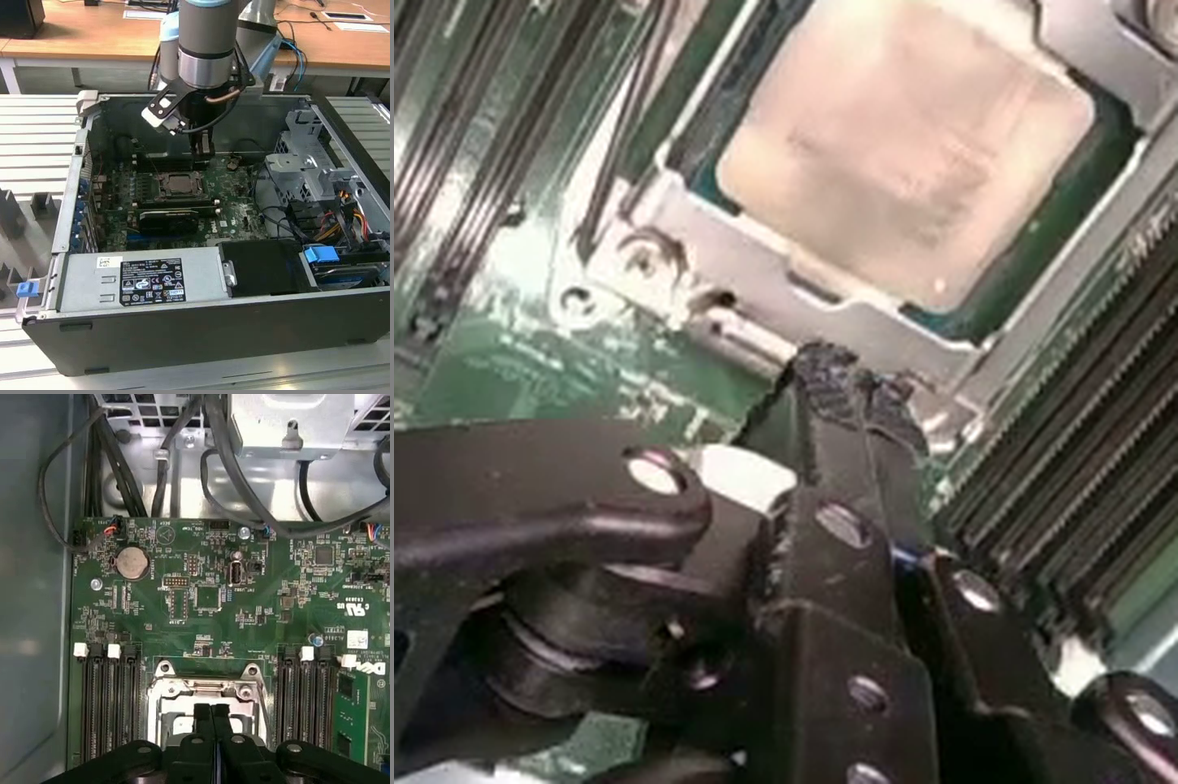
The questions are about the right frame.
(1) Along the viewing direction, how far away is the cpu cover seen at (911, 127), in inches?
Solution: Roughly 7.1in.
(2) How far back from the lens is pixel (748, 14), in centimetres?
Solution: Roughly 17.4cm from the viewpoint.
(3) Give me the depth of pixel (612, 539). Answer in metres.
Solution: I'd estimate 0.105m.
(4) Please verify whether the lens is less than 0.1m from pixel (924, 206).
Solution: No.
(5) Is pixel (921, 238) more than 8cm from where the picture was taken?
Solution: Yes.
